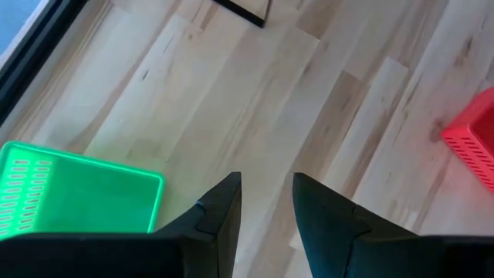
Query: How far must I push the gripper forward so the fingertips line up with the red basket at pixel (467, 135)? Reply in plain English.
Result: The approach-axis offset between the TCP and the red basket at pixel (467, 135) is 172 millimeters.
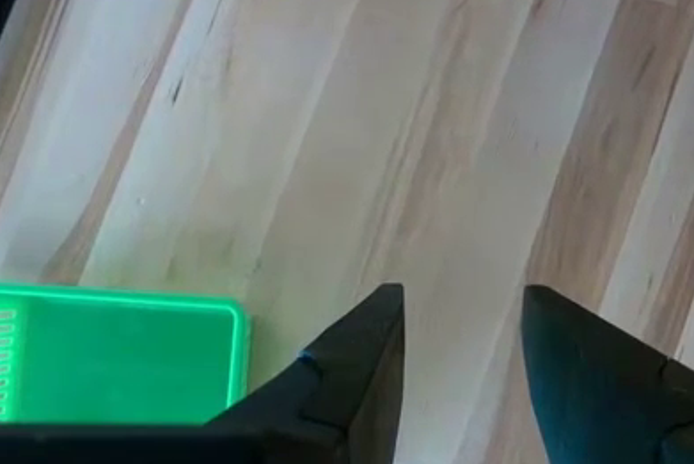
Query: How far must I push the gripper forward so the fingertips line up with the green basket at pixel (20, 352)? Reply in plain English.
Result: The approach-axis offset between the TCP and the green basket at pixel (20, 352) is 165 millimeters.
